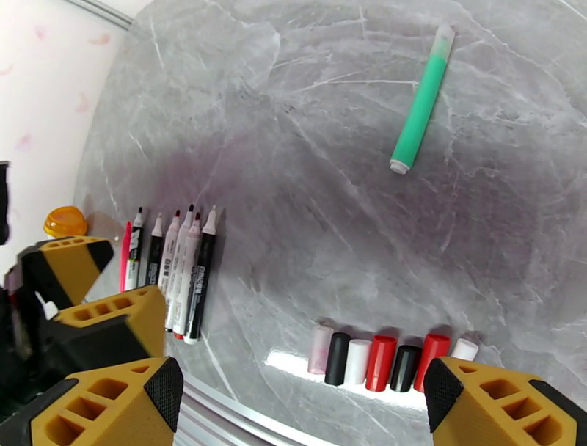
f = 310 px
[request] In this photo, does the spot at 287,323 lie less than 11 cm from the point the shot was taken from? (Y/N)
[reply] N
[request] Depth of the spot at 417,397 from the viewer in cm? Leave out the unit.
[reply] 18.0
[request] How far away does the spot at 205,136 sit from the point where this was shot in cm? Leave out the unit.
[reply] 32.2
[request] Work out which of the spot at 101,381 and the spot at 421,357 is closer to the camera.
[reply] spot at 101,381
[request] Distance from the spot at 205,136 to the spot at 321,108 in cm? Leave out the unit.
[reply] 14.2
